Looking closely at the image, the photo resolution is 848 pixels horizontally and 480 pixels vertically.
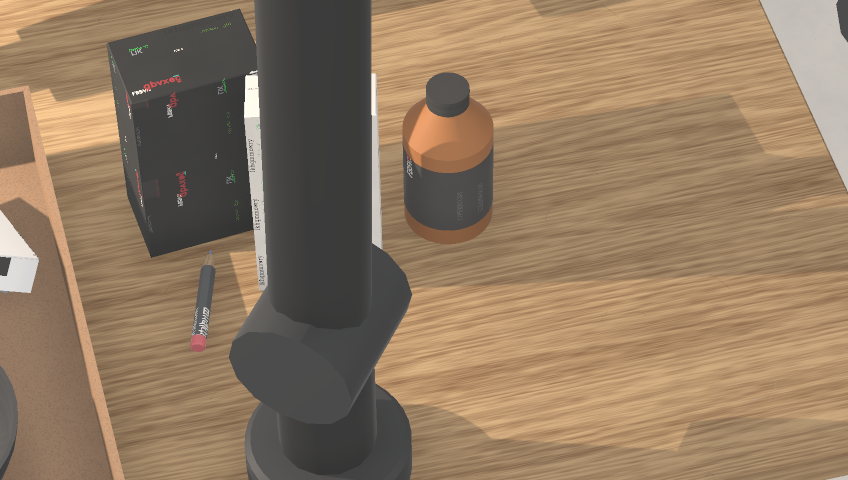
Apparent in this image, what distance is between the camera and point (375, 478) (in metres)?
1.839

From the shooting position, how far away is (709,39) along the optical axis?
214.1cm

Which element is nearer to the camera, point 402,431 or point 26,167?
point 402,431

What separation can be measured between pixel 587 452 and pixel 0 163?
48.9 cm

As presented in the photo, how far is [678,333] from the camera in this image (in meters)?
1.959

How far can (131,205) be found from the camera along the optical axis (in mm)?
2034

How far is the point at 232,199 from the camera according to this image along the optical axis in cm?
199.1

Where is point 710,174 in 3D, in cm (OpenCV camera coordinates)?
(20.7, -4.7, 205.3)

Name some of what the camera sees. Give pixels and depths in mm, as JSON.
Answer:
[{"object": "pencil", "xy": [203, 305], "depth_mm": 1966}, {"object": "bottle", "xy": [448, 163], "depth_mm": 1947}]

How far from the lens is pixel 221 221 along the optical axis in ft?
6.574

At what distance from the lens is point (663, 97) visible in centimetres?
210.2

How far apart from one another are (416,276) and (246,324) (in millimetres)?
270

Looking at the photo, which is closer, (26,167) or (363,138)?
(363,138)

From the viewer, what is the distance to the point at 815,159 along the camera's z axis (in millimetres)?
2061

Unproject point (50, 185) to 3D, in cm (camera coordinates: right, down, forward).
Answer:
(-25.6, -3.7, 195.2)

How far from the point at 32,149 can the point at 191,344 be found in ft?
0.707

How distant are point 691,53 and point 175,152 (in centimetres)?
42.6

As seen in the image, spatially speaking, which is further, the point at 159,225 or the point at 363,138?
the point at 159,225
